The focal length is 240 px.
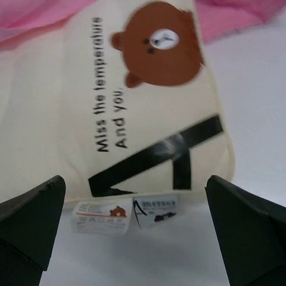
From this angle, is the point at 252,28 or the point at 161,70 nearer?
the point at 161,70

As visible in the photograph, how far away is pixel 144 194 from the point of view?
18.3cm

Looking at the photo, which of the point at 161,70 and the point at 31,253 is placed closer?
the point at 31,253

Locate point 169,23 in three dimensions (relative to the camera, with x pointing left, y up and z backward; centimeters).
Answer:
(-2.5, 11.1, -21.8)

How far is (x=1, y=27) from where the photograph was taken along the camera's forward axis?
0.254 meters

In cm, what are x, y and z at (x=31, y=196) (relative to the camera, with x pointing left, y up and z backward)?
(5.1, -2.4, -10.4)

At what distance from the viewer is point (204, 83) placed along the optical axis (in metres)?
0.199

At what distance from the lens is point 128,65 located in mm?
213

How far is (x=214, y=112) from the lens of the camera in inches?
7.46

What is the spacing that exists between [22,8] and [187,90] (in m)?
0.209

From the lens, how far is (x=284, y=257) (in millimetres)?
72

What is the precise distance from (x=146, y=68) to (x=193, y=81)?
0.139 feet

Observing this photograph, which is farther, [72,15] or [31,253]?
[72,15]

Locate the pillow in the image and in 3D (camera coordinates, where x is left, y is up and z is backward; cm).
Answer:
(65, 119), at (7.1, 2.1, -21.1)

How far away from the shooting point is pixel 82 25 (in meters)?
0.245

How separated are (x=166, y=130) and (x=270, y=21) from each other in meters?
0.212

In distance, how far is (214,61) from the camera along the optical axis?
0.935ft

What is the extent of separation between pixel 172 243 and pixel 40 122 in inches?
6.94
